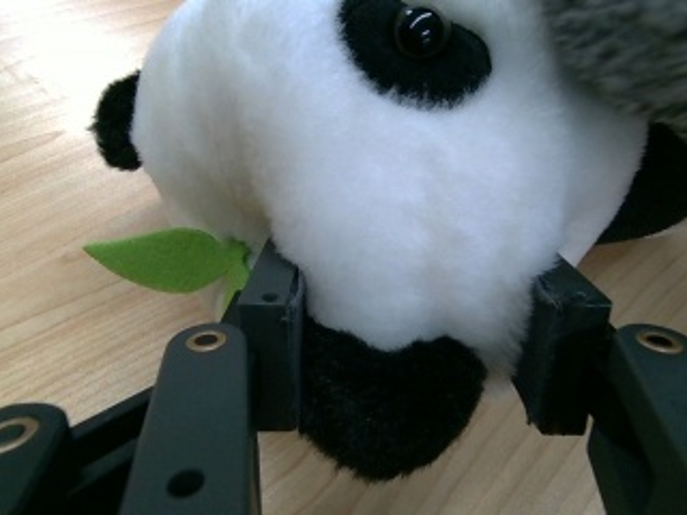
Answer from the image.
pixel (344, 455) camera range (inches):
3.2
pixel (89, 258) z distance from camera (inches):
6.2
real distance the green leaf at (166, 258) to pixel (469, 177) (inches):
3.0
